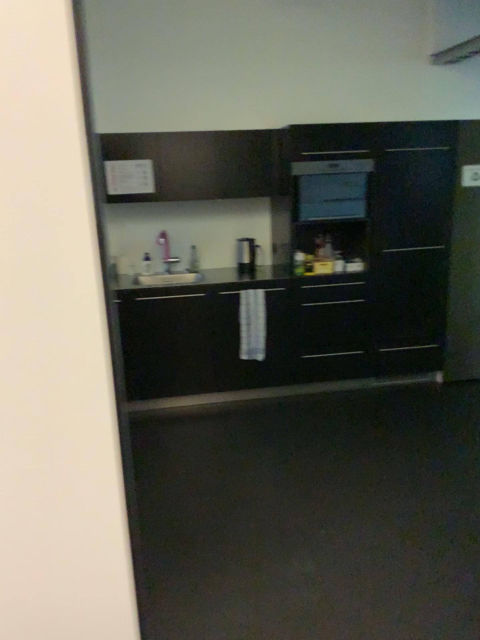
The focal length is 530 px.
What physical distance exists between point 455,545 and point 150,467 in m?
1.59

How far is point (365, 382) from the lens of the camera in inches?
154

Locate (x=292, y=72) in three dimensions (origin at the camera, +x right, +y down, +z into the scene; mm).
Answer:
(393, -1764, 3879)

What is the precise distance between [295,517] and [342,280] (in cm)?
177

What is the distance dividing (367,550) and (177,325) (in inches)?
74.2

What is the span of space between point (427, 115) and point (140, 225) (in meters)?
2.37

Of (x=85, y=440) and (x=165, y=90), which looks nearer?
(x=85, y=440)

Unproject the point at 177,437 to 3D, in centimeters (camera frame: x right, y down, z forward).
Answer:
(-38, 78, 330)

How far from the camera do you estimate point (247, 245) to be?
13.6ft

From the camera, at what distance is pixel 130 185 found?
3521mm

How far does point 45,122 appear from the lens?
2.13 feet

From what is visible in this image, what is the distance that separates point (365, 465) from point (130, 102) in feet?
9.52

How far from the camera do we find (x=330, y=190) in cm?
353

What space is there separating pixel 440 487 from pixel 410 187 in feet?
6.49

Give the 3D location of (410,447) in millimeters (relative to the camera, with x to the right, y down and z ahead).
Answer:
(992, 780, 3066)

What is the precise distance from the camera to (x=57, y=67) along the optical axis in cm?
64

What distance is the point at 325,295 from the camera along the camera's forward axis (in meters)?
3.69

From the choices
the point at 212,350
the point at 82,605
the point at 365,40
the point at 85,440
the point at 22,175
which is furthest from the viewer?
the point at 365,40

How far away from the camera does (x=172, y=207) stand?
392cm

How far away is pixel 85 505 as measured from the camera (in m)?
0.78

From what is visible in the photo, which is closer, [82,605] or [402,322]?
[82,605]

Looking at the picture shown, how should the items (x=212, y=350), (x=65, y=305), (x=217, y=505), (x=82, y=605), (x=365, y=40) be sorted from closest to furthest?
(x=65, y=305), (x=82, y=605), (x=217, y=505), (x=212, y=350), (x=365, y=40)

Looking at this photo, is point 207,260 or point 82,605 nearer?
point 82,605
